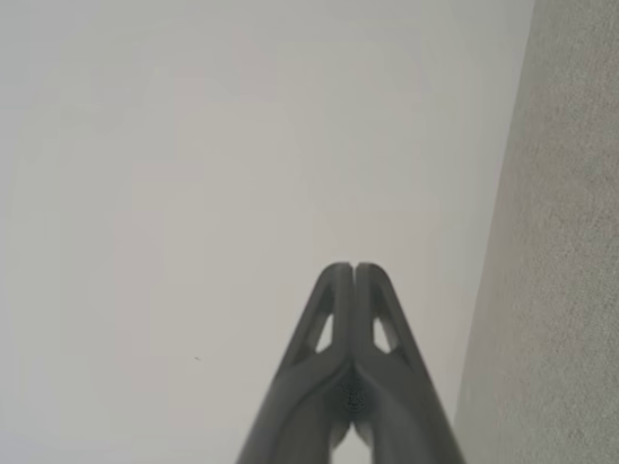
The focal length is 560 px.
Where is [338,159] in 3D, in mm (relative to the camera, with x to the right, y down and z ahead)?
(30, -72, 555)

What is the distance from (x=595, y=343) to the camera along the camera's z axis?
253 mm

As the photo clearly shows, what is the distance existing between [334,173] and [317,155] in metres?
0.026

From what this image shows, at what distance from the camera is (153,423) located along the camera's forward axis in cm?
71.0

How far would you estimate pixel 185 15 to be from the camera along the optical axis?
0.486 m

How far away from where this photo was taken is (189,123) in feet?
1.747

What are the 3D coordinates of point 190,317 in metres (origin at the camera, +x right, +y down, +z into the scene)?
(-0.130, 0.094, 0.638)

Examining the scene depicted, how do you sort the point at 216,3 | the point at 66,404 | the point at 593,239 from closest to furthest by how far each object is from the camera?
the point at 593,239 → the point at 216,3 → the point at 66,404

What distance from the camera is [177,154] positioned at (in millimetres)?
547

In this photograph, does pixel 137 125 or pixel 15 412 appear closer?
pixel 137 125

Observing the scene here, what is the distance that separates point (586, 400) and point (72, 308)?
0.525 m

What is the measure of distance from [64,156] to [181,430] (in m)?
0.369

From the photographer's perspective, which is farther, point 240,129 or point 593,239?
point 240,129

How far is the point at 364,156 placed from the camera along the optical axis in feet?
1.817

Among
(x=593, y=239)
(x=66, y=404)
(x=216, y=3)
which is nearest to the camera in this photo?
(x=593, y=239)

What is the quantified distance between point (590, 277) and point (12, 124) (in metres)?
0.503

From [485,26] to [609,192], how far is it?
1.034ft

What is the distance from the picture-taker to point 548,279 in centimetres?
31.5

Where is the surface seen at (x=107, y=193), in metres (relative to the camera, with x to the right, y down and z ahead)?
(-0.197, -0.038, 0.562)

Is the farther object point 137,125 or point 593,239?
point 137,125

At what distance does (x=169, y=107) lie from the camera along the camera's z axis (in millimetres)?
525

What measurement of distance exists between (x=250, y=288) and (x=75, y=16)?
1.048 feet

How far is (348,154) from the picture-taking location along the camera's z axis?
55.2cm
